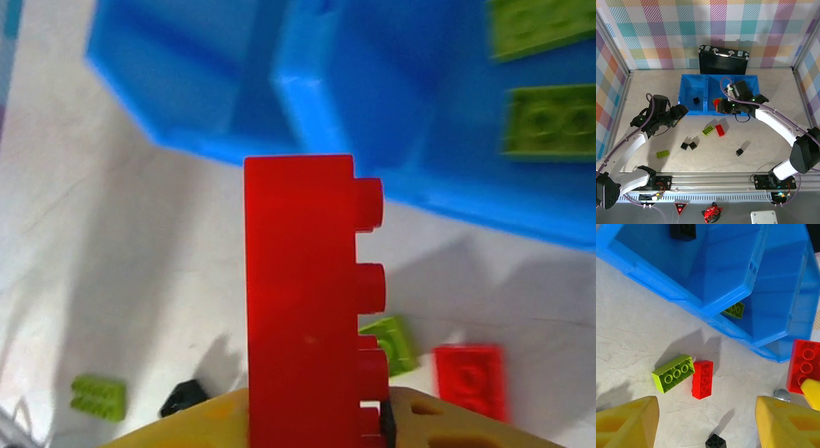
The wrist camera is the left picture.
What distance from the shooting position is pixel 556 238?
0.183 metres

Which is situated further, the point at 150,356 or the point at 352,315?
the point at 150,356

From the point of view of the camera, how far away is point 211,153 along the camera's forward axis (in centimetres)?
28.6

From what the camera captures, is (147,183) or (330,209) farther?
(147,183)

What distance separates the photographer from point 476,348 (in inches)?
8.48

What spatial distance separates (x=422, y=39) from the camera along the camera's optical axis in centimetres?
23.2

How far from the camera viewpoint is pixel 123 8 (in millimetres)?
266

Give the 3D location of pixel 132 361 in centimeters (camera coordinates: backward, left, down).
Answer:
(-39.3, 14.5, 12.0)

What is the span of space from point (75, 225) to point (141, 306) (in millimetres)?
129

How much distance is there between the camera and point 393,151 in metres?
0.236

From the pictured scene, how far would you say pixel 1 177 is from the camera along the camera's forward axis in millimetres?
552

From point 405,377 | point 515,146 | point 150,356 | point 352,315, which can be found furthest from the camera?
point 150,356

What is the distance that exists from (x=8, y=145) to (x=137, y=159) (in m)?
0.246

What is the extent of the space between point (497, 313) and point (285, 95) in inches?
6.12

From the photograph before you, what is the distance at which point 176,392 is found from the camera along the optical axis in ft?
1.099

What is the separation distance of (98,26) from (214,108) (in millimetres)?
92

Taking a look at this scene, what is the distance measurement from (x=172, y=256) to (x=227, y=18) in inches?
7.31

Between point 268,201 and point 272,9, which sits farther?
point 272,9

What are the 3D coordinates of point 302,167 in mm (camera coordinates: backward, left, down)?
(-78, -1, -10)

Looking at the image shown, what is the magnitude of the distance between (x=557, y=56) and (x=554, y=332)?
0.452 feet

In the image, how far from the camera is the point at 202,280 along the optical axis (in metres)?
0.354

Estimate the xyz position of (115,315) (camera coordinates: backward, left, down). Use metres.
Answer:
(-0.411, 0.166, 0.083)

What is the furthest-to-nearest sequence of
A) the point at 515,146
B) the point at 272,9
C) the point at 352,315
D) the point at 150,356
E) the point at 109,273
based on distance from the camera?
the point at 109,273, the point at 150,356, the point at 272,9, the point at 515,146, the point at 352,315
